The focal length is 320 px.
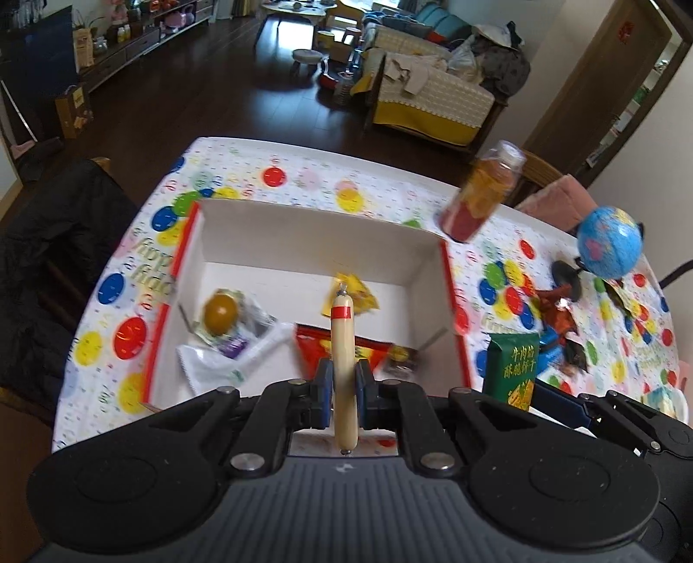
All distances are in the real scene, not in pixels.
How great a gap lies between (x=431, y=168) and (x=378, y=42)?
1132 millimetres

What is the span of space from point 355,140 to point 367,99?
12.00 inches

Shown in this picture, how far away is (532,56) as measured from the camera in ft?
4.421

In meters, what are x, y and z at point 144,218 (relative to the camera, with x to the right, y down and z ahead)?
(-0.279, -0.100, 0.389)

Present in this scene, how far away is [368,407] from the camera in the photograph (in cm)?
9.8

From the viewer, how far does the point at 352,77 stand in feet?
6.463

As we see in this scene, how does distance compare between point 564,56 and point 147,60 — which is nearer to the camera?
point 564,56

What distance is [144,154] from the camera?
139.7 centimetres

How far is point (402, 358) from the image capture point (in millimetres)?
353

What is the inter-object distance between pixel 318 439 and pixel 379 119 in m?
1.923

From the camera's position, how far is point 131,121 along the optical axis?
4.982ft

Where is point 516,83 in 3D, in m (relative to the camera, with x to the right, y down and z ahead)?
(1.070, -1.266, 1.489)

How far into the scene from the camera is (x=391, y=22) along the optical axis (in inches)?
79.36

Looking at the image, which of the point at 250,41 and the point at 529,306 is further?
the point at 250,41

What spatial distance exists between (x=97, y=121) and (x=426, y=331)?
7.621 ft

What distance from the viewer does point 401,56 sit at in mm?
1454

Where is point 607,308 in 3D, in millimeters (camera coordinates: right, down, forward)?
(576, 43, 532)

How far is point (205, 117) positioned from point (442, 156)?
1565 millimetres

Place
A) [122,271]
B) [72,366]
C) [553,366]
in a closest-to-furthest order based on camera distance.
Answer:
[72,366], [122,271], [553,366]

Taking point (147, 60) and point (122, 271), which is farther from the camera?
point (147, 60)

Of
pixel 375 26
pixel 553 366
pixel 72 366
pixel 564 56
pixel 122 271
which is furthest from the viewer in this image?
pixel 375 26

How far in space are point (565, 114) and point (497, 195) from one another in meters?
2.053

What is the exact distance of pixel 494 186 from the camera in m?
0.420
